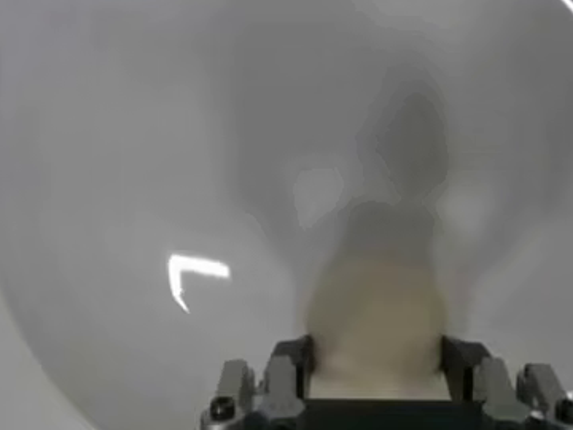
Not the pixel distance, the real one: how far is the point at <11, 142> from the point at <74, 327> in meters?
0.086 m
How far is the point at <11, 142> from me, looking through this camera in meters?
0.243 m
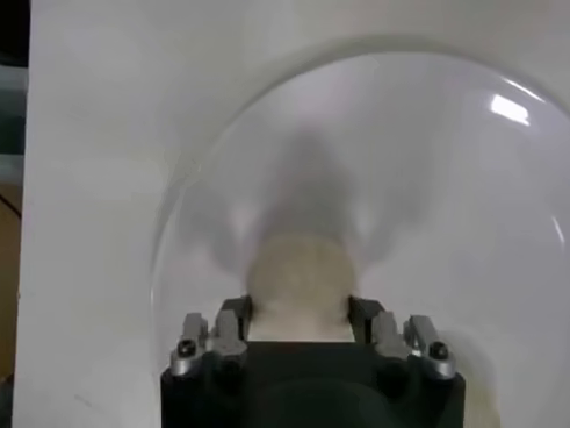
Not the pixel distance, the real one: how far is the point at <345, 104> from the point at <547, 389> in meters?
0.237 m
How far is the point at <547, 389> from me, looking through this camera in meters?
0.262 m
